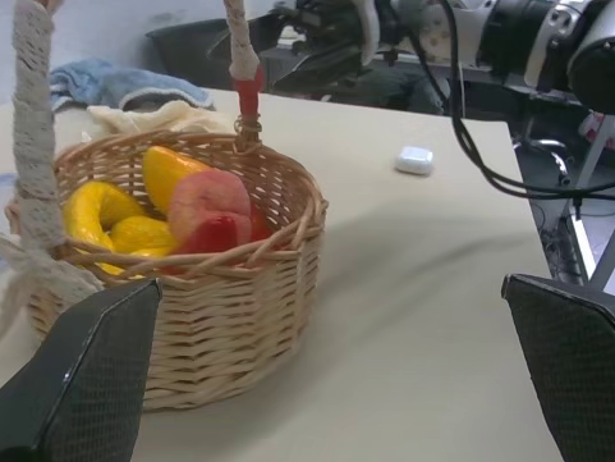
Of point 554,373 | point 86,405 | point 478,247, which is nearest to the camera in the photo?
point 86,405

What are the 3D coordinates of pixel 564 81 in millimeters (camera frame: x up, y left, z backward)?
(107, -184, -377)

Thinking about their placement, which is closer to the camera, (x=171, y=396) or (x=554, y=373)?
(x=554, y=373)

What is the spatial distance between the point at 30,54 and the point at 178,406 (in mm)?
189

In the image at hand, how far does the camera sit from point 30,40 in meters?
0.20

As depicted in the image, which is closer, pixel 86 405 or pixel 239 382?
pixel 86 405

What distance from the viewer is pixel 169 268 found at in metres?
0.23

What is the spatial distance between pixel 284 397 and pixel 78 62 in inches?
28.53

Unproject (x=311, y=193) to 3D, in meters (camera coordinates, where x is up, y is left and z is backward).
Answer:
(0.025, -0.002, -0.342)

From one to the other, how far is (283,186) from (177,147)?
9.7 centimetres

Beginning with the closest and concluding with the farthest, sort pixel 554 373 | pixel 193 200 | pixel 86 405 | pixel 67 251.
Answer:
pixel 86 405
pixel 554 373
pixel 67 251
pixel 193 200

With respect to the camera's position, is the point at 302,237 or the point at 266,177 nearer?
the point at 302,237

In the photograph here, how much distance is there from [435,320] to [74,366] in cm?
34.1

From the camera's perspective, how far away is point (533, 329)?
9.3 cm

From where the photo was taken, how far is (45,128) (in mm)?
206

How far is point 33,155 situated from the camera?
0.21 m

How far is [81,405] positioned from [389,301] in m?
0.34

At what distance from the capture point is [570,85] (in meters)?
0.36

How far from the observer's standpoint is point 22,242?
0.22 meters

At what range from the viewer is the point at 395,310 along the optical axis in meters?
0.38

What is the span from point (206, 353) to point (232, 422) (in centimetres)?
4.5

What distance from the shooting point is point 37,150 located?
209 mm

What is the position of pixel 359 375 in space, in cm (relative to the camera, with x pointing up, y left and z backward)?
(-9.1, -3.3, -31.7)
